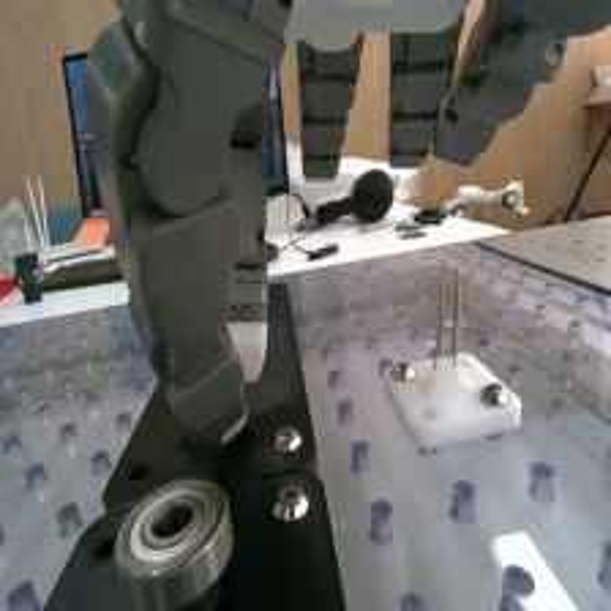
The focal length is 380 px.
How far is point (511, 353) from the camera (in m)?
0.17
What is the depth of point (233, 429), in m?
0.13
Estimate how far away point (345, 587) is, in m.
0.09
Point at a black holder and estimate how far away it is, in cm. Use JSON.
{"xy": [274, 565], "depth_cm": 8.7}
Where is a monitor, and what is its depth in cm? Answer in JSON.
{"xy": [75, 66], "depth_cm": 93.1}
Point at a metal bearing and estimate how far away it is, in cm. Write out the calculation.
Location: (175, 541)
Endpoints: (115, 545), (230, 545)
Apparent size = 230 − 115 = 115 px
Physical size ≈ 2.3 cm
Depth = focal length × physical size ÷ apparent size = 380 × 2.3 ÷ 115 = 7.6 cm
